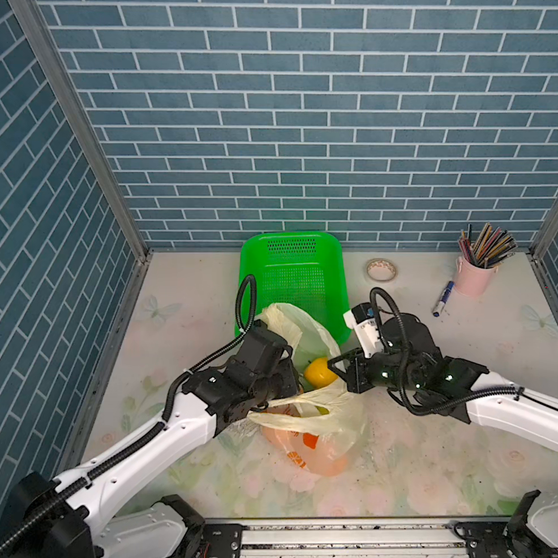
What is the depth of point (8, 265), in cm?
74.6
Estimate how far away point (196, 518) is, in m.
0.67
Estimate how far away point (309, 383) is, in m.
0.89
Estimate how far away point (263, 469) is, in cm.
84.5
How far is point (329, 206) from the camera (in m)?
1.16
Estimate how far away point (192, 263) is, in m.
1.22
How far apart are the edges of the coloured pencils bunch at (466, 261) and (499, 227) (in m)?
0.12
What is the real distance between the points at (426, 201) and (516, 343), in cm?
43.7
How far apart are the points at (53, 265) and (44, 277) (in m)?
0.03
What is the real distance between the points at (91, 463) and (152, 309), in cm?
69.8
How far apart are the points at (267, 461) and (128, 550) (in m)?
0.35
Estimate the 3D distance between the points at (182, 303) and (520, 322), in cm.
89.0
